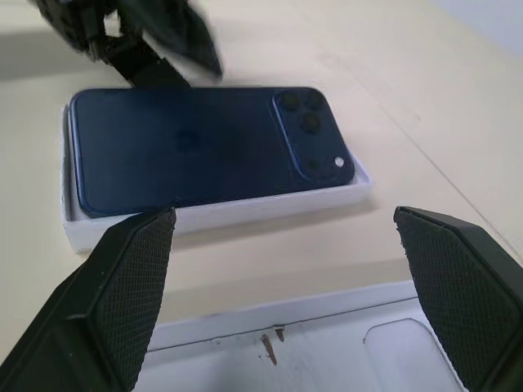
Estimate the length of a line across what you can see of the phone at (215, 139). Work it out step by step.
Physical size: about 15.6 cm
Edges: (73, 155), (336, 127)
Size in the image = sqrt((336 - 73)^2 + (155 - 127)^2) = 264 px
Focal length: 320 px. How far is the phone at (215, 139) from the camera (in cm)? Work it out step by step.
Distance from the camera = focal length * physical size / size in the image = 320 * 15.6 / 264 = 18.9 cm
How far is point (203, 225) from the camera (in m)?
0.170
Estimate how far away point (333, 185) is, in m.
0.192
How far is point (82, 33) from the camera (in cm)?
17.2
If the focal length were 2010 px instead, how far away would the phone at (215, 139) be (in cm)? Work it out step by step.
Distance from the camera = focal length * physical size / size in the image = 2010 * 15.6 / 264 = 118.8 cm
